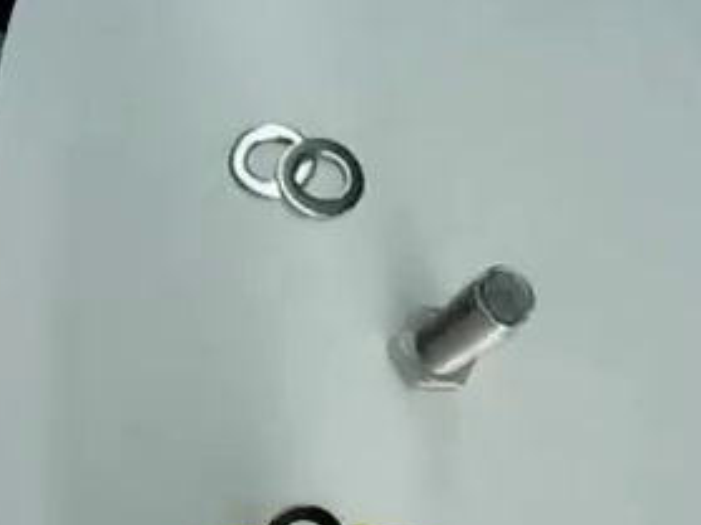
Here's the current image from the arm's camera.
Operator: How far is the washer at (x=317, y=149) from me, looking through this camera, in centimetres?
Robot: Somewhere near 22.5 cm.
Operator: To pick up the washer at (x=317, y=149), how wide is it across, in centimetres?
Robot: Around 3.8 cm across.
